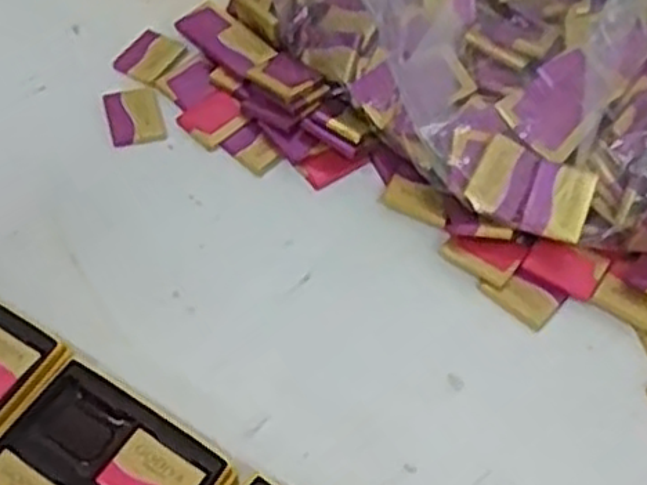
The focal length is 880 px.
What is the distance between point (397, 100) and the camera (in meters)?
0.53

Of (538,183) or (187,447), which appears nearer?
(187,447)

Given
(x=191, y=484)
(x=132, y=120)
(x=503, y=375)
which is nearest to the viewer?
(x=191, y=484)

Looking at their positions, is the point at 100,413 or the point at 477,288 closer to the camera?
the point at 100,413

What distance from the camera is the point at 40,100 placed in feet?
1.78

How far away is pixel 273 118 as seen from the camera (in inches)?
21.08

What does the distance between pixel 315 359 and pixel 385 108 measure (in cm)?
16.2

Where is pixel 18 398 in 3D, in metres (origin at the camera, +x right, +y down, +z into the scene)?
(-0.142, 0.072, 0.398)

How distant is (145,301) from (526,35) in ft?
0.88

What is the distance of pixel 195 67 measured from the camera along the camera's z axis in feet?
1.86

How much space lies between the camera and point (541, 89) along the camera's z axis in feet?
1.67

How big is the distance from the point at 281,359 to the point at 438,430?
0.285 ft

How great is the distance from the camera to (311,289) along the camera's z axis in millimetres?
482

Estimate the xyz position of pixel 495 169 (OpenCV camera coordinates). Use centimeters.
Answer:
(9.2, -3.9, 48.5)

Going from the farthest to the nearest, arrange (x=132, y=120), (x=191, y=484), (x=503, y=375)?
1. (x=132, y=120)
2. (x=503, y=375)
3. (x=191, y=484)

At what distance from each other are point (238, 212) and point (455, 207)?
12.3 cm

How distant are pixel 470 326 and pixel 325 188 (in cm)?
11.9

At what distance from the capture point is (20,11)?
1.939ft

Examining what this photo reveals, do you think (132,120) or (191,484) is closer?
(191,484)

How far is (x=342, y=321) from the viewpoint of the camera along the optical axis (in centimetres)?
46.9

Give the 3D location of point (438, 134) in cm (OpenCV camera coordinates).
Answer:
(6.3, -5.9, 49.3)

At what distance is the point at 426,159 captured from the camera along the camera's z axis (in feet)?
1.67

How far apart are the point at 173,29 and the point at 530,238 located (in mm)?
267
